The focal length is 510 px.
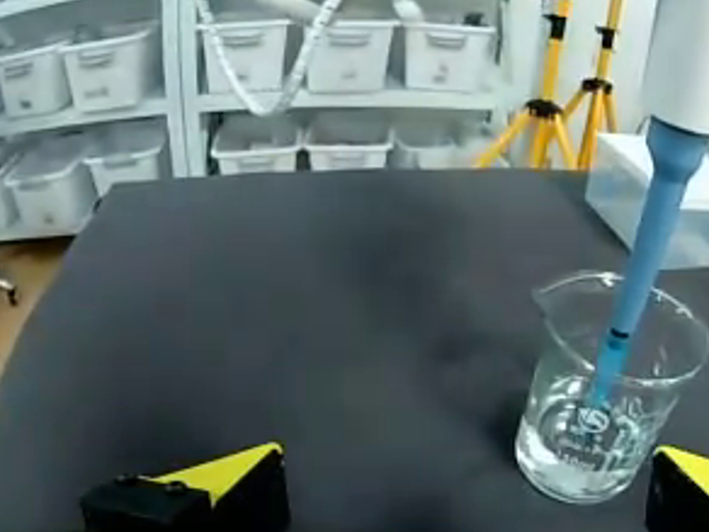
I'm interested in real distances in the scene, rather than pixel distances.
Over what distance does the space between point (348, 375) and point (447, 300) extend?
3.46 inches

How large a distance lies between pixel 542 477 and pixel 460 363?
0.281 feet

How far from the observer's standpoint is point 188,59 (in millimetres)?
1479

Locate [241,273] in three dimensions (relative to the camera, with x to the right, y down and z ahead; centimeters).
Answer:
(-7.6, 0.5, 33.9)

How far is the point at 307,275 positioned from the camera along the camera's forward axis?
1.103 ft

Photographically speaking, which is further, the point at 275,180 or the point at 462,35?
the point at 462,35

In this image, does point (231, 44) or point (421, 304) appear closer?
point (421, 304)

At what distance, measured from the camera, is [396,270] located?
1.113 ft

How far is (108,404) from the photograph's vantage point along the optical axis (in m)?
0.241

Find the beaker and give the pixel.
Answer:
[608,387]

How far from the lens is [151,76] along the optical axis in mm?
1540

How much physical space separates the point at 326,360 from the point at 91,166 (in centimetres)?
172.5

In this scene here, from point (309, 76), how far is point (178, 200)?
120.1 centimetres

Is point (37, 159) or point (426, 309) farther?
point (37, 159)

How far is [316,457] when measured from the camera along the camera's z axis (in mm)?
217

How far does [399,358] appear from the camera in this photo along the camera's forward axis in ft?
0.884

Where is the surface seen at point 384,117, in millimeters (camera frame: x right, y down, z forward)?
(100, -551, 1861)

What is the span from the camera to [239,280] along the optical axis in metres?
0.331
